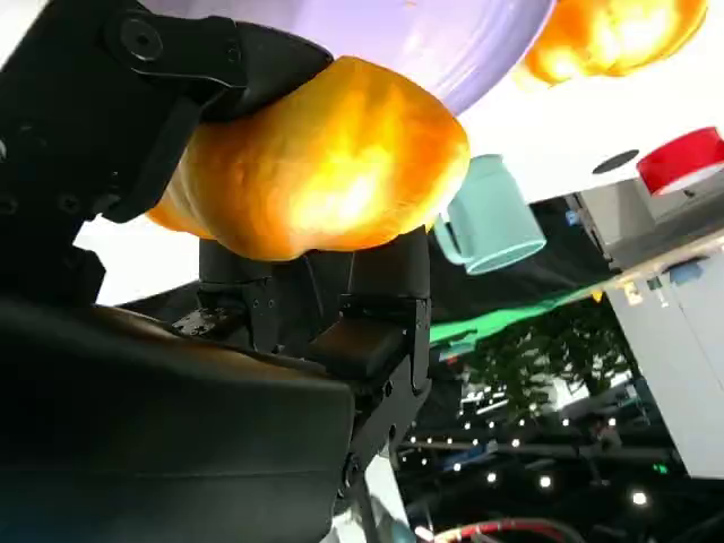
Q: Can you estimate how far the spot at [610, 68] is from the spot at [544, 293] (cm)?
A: I get 77 cm.
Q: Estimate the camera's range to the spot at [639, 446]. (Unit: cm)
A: 451 cm.
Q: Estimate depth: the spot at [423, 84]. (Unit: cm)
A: About 26 cm.
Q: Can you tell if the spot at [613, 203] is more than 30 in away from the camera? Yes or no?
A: Yes.
